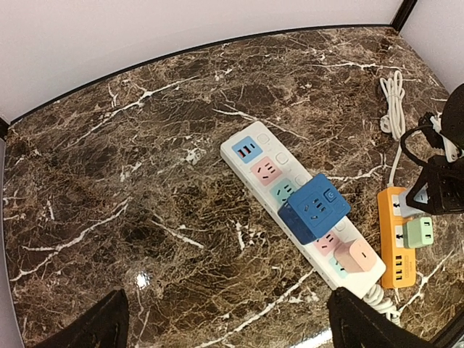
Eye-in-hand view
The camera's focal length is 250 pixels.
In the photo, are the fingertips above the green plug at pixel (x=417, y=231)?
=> no
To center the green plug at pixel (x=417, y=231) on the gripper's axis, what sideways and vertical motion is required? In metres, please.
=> right by 0.263 metres, down by 0.094 metres
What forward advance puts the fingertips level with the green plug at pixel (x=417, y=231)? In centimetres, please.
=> roughly 15.2 centimetres
